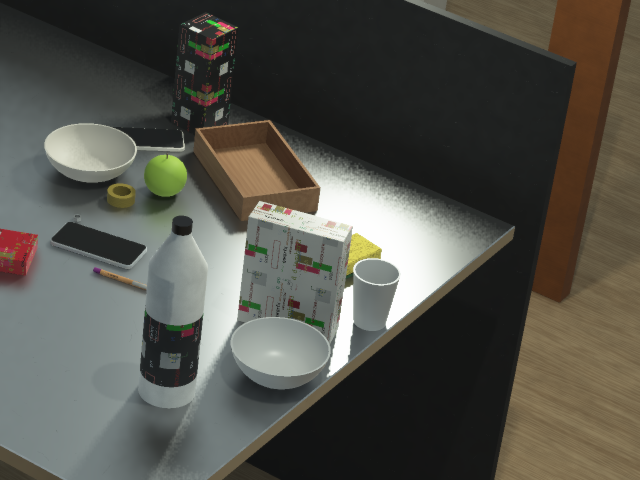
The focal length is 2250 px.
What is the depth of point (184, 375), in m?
3.397
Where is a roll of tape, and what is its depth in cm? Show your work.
Pixel: (123, 199)
Opposite edges: (107, 196), (134, 196)
Apparent span = 134 − 107 = 27 px
Actual span ≈ 4.6 cm
Distance from the camera = focal length × actual span / apparent span = 2250 × 4.6 / 27 = 383.3 cm
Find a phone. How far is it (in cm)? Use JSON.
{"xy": [155, 139], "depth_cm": 406.8}
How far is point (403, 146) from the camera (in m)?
4.153
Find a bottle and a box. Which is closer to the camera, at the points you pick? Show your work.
Bottle: pixel (173, 319), depth ≈ 333.2 cm
Box: pixel (204, 73), depth ≈ 403.7 cm
Depths: 333.2 < 403.7
Closer to the camera: bottle
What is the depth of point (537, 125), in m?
3.966
